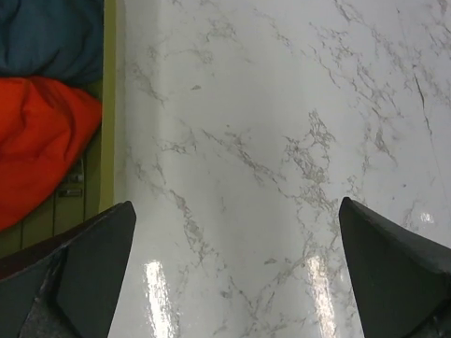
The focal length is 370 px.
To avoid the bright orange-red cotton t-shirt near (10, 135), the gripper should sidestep right.
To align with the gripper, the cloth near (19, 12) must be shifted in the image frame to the right.
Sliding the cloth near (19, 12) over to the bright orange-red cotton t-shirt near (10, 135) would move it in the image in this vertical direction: down.
